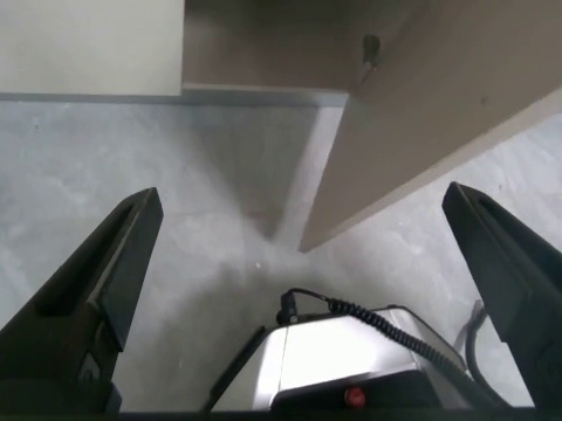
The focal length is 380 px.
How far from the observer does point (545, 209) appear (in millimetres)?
1024

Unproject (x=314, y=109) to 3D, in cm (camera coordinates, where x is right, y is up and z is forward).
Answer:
(8.2, 25.2, 94.9)

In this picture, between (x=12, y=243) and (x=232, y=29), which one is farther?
(x=232, y=29)

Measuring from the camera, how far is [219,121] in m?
0.87

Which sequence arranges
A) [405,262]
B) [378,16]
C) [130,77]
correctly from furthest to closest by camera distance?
[405,262] > [378,16] > [130,77]

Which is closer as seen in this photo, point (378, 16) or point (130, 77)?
point (130, 77)

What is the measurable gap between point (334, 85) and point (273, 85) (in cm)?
13.9

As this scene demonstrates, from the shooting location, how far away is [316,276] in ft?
2.77

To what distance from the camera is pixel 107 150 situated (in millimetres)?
788

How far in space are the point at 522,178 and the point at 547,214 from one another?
0.12 metres

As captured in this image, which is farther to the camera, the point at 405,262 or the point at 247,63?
the point at 405,262

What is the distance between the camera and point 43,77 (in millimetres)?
632

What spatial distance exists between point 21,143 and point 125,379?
1.662ft

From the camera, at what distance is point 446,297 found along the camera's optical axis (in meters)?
0.92

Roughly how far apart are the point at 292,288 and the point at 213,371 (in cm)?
22.3

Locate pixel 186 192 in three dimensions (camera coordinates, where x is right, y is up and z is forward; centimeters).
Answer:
(-20.4, 3.9, 81.7)

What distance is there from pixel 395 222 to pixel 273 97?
414mm

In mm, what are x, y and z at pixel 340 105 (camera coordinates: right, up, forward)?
(136, 243, 883)

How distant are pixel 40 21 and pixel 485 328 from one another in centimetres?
106.3

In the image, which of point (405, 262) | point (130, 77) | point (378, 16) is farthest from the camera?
point (405, 262)

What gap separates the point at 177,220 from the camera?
79.6 centimetres

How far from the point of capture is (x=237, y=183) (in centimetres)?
85.4

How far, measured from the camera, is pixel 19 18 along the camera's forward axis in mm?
510
